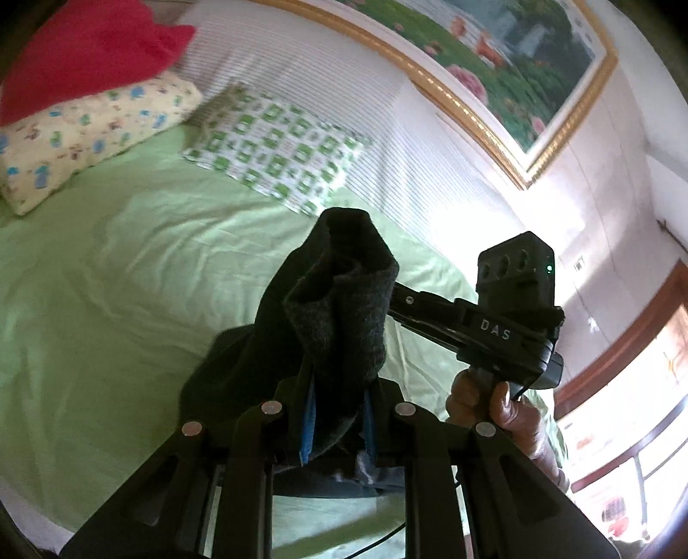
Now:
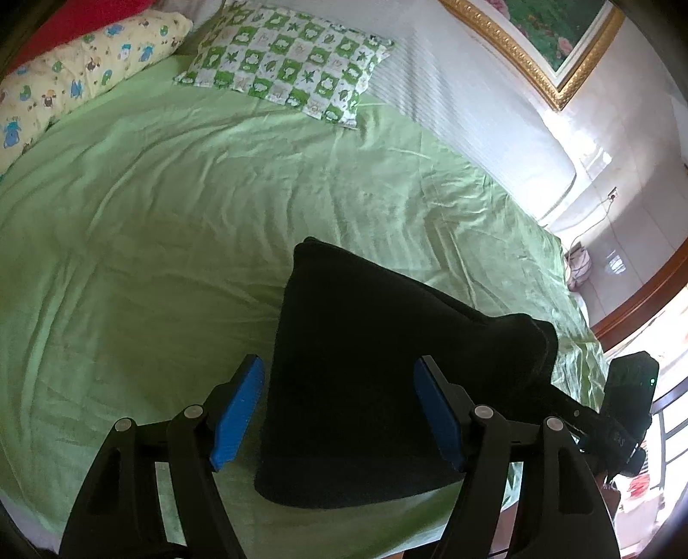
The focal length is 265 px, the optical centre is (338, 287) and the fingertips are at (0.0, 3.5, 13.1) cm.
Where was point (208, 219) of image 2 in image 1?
[202, 306]
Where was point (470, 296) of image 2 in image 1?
[403, 376]
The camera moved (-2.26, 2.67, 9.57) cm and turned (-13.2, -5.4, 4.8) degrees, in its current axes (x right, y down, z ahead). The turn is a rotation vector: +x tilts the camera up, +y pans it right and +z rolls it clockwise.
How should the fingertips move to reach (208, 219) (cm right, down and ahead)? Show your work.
Match in image 1: (202, 306)
Lens distortion: too large to triangulate
Depth by eye ≈ 20.7 cm
Right of the camera ≈ -11.4 cm
Down from the camera ≈ -6.0 cm
From the fingertips = (right, down, depth) - fingertips = (-11.4, -6.0, 20.7) - (0.0, 3.5, 13.1) = (-11.4, -9.5, 7.6) cm
Between the fingers? no
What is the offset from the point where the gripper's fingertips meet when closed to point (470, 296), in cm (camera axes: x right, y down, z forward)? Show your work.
Match in image 1: (403, 376)
Lens distortion: too large to triangulate
Depth by eye ≈ 32.0 cm
Right of the camera ≈ 17.5 cm
Down from the camera ≈ 1.3 cm
From the fingertips = (right, down, depth) - fingertips = (17.5, 1.3, 32.0) - (0.0, 3.5, 13.1) = (17.5, -2.2, 18.9) cm
Between the fingers? no
